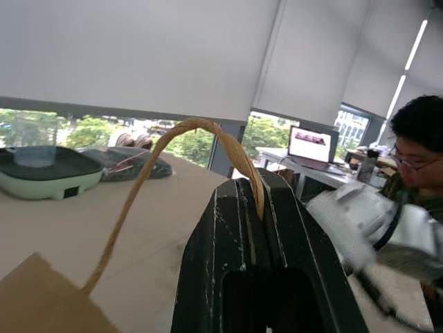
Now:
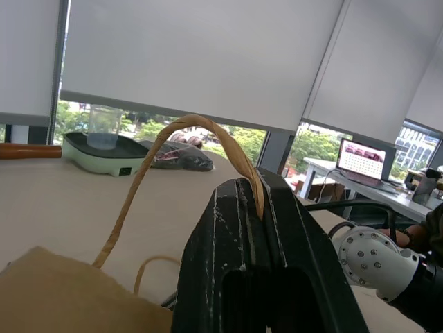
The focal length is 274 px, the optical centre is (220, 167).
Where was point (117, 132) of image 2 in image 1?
[54, 142]
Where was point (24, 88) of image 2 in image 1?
out of view
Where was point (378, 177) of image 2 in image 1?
[326, 160]
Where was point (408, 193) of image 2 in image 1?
[352, 173]
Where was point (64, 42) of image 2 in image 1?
out of view
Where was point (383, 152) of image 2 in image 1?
[329, 137]
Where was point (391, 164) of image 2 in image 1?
[335, 146]
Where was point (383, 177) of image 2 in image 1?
[330, 159]
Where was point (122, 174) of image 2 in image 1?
[68, 196]
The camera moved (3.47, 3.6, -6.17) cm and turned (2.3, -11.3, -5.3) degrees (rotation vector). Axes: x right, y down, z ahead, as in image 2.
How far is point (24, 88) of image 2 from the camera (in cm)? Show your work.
Same point in image 1: out of view, so can't triangulate
Depth by eye ≈ 67.7 cm
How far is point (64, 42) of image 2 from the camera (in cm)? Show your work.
Same point in image 1: out of view, so can't triangulate
Depth by eye ≈ 71.9 cm
